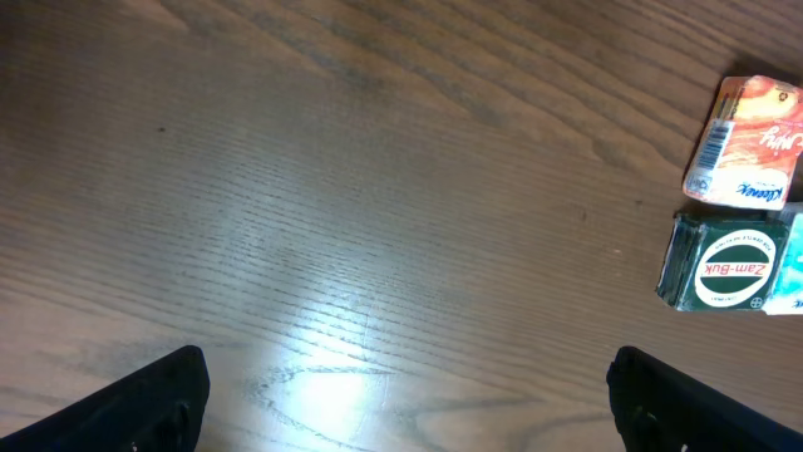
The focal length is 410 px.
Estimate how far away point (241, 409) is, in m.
0.291
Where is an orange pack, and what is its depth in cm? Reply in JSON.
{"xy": [750, 143], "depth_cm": 23.5}
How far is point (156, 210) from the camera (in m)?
0.243
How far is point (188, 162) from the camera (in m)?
0.237
